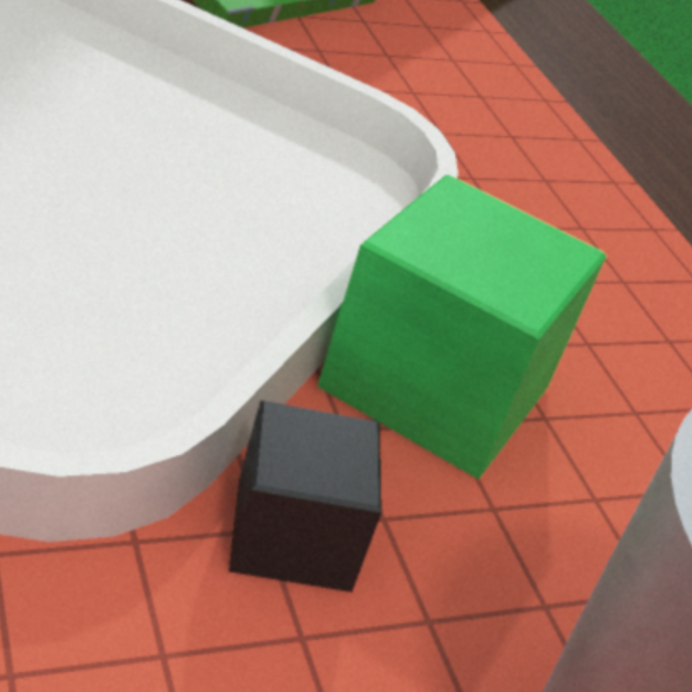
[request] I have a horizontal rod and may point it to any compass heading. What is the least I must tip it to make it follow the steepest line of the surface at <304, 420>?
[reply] 0 deg
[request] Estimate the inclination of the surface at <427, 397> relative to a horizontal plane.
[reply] 90 deg
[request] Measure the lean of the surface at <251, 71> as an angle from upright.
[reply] 0 deg
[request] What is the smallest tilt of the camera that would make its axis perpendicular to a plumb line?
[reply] 38 deg
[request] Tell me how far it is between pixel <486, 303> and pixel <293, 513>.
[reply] 7.6 cm
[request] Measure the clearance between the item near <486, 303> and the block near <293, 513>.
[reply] 3.2 cm
